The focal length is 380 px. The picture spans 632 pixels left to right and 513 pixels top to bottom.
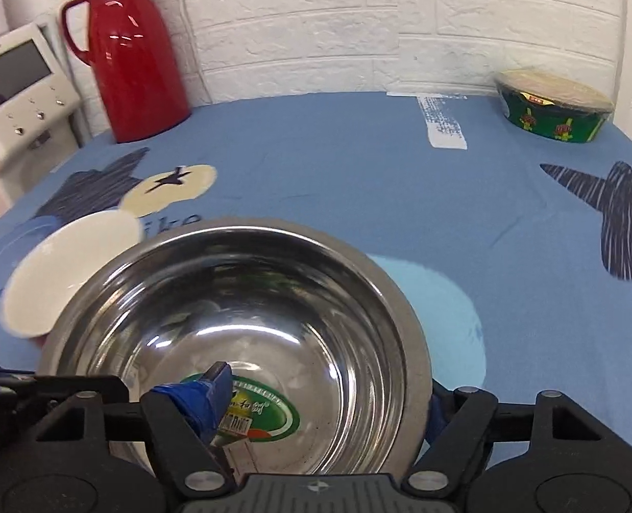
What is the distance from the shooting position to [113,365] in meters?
0.140

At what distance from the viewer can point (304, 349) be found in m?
0.156

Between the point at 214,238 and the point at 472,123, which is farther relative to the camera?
the point at 472,123

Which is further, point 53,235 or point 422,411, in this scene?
point 53,235

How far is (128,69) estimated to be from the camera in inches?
18.42

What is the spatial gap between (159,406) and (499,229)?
0.251 m

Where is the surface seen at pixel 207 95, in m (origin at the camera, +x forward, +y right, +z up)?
(0.594, -0.186, 0.278)

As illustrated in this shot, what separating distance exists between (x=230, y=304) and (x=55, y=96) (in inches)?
26.71

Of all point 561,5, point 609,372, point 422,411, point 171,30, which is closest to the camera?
point 422,411

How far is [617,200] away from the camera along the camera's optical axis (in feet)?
0.880

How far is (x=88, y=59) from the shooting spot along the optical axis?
0.462 meters

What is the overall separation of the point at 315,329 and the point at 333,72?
48.9 cm

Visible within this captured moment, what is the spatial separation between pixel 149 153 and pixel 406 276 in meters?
0.393

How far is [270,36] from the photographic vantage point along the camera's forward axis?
1.678 ft

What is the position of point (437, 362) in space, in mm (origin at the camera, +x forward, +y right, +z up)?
(182, 62, -54)

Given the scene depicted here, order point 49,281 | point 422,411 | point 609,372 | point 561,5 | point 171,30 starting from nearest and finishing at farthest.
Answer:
point 422,411 → point 609,372 → point 49,281 → point 561,5 → point 171,30

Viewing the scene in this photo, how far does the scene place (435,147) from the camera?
1.201 ft

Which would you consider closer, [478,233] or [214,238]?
[214,238]

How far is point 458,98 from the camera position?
1.603 feet

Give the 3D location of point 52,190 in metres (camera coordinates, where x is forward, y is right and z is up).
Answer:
(0.447, -0.378, 0.100)

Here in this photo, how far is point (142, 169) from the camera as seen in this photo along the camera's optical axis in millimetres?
425

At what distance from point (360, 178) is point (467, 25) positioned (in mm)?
332

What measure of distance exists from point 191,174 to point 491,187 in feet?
0.970
